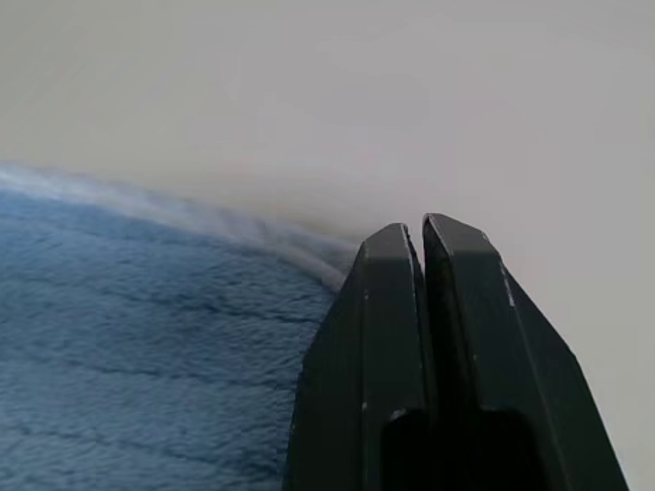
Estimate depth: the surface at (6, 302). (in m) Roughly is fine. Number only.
0.10
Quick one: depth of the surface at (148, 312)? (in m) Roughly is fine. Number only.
0.09
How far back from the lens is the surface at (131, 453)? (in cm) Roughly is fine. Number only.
8
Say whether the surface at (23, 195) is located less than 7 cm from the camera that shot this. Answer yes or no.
no
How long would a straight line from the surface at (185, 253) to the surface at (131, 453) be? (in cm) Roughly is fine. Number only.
3
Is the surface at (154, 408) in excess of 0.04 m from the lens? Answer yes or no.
yes
